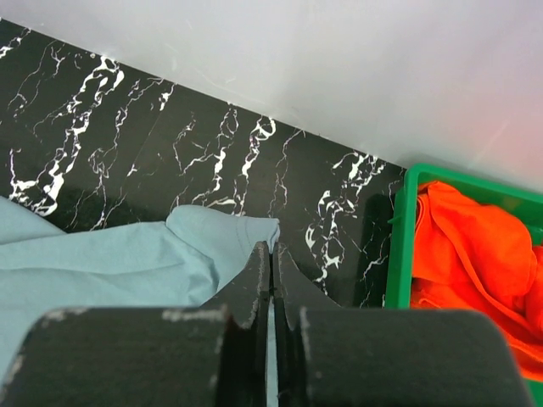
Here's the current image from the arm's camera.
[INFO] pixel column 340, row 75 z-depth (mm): 330
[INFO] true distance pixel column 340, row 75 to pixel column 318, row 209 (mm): 158
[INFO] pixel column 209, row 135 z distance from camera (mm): 418
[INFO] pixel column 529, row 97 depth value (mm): 284
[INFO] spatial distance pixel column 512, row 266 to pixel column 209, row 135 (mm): 370
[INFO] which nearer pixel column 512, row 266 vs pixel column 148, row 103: pixel column 512, row 266
